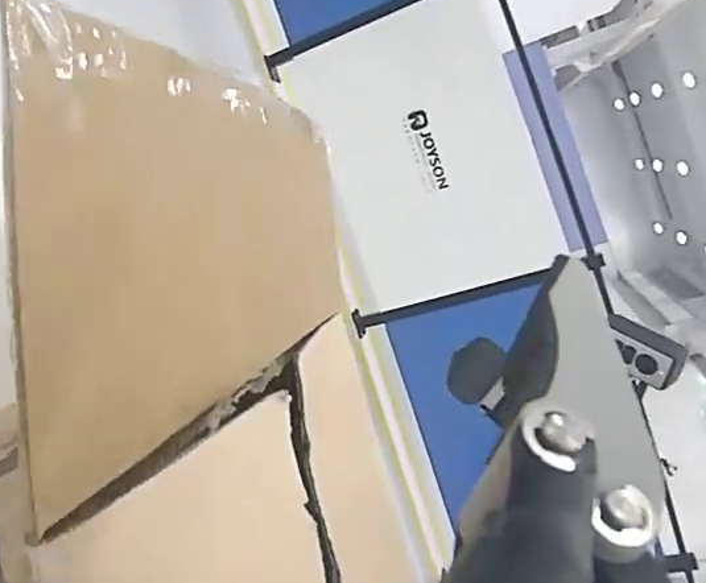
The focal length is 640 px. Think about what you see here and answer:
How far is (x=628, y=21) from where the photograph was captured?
19.130 feet

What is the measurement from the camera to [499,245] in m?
3.04

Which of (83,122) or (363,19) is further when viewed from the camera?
(363,19)

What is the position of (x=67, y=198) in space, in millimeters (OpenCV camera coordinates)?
(-62, -20, 129)

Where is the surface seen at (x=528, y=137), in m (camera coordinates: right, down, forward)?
(0.752, -0.667, 2.867)

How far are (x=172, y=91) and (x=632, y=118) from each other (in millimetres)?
6994

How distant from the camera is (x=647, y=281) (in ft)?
21.84

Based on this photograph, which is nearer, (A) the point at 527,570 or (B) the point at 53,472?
(A) the point at 527,570

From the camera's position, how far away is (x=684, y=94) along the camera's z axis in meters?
6.29

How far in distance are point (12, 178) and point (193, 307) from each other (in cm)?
8.8

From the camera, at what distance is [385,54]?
293.4 centimetres

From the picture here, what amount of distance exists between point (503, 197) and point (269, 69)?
1280mm

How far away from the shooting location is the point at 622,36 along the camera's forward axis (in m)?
5.92

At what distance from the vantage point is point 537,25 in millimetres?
5254

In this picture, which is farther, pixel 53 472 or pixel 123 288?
pixel 123 288

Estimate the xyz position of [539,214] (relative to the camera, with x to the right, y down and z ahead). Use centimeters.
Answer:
(80.6, -34.3, 295.2)

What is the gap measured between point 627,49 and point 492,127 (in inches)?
161.84

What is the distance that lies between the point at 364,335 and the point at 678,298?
447.3 cm

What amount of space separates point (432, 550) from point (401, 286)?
1.30 m

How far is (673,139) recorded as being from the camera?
6.41m

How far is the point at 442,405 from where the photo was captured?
3.32m

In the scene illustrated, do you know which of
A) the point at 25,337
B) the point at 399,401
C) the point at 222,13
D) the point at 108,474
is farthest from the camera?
the point at 399,401

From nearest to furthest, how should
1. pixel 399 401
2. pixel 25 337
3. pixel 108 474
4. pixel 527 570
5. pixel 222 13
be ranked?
pixel 527 570, pixel 25 337, pixel 108 474, pixel 222 13, pixel 399 401
